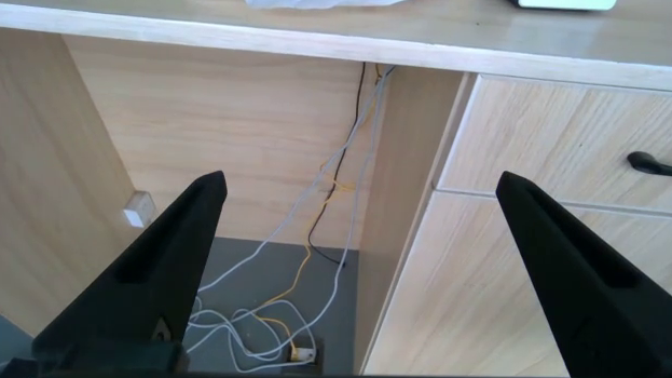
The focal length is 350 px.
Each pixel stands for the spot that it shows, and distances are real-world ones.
From the spot at pixel (108, 185) to the spot at pixel (134, 76) it is 13.4 inches.
The extra depth of the spot at pixel (108, 185) over the spot at pixel (456, 192) is 27.2 inches.
The camera sees the spot at pixel (362, 192) at a depth of 42.4 inches.
The spot at pixel (35, 226) lies at a distance from the spot at pixel (456, 192) of about 36.7 inches.
